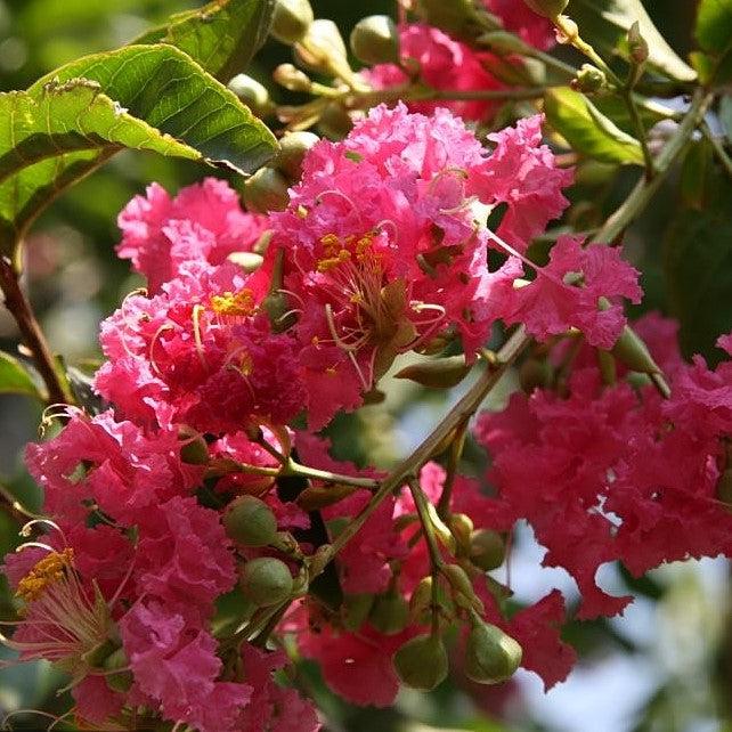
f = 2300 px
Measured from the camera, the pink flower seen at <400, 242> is 0.354 m away.
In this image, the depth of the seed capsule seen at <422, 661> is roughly 0.362 m.
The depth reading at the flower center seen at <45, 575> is 0.349 m.
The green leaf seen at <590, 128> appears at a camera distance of 0.409 m.
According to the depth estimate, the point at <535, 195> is 0.370 m from the camera.
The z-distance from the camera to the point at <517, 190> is 0.369 m.
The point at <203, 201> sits 0.402 m from the camera.
